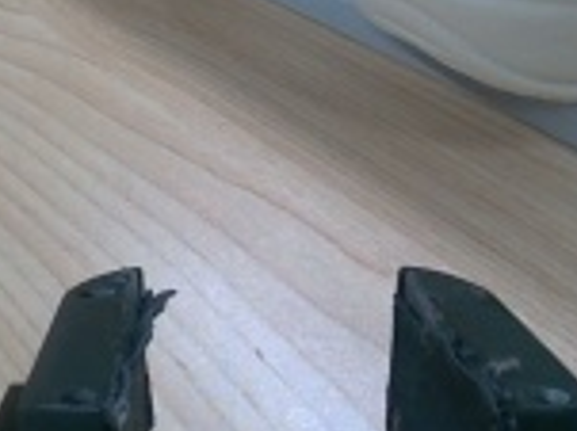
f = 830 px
depth of pixel x=529, y=93
Answer in inches.
=> ~7.6 in
Give me the range from the camera to pixel x=552, y=226. Answer in inches.
=> ~7.6 in
what is distance of pixel x=364, y=390 to the camera
Answer in inches.
=> ~6.9 in
I want the one farther from the camera, pixel x=257, y=62 or pixel x=399, y=211.
=> Pixel x=257, y=62
Work out how far pixel x=189, y=169 is from the camera's viewpoint. Answer in inches.
=> ~8.7 in
How far does the camera sit from pixel x=150, y=59 in inches?
=> ~9.8 in
How distant is pixel x=364, y=390 from pixel x=529, y=93 in inches?
=> ~3.0 in
